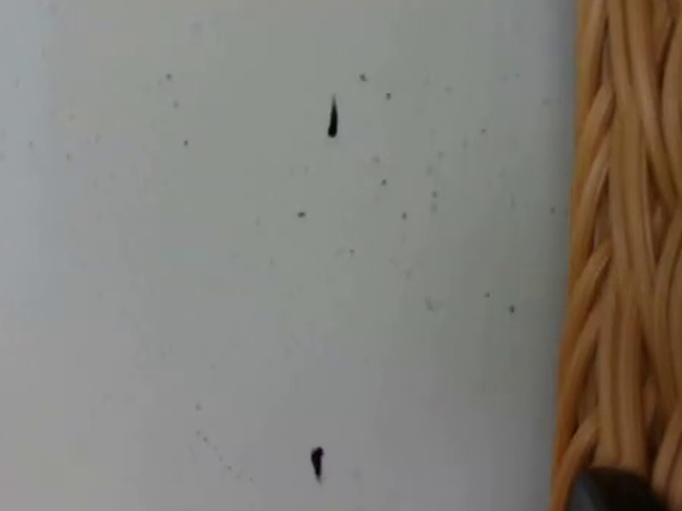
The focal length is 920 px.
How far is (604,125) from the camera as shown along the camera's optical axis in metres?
0.133

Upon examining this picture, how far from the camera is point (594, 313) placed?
134 millimetres

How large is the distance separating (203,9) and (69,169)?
32 millimetres

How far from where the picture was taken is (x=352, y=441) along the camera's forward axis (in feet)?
0.494

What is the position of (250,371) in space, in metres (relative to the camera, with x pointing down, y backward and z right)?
(0.018, -0.140, -0.014)

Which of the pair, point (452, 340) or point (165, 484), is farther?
point (452, 340)

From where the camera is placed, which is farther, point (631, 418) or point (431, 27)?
point (431, 27)

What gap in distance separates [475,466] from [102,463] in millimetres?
68

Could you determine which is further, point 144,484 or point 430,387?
point 430,387

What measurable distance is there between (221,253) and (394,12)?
0.169 ft

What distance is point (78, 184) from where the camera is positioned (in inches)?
4.99

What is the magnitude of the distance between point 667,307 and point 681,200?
0.014 meters

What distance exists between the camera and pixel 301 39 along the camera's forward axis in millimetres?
146

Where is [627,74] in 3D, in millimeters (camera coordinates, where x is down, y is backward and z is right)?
(-25, -127, 39)

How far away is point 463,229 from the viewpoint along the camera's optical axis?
0.533 ft

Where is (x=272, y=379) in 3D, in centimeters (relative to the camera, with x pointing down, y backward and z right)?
(1.9, -14.2, -1.1)

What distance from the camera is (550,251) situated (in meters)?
0.171

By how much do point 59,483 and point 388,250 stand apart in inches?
2.49

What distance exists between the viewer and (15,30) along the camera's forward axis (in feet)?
0.412

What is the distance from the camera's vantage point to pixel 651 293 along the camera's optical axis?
121 mm
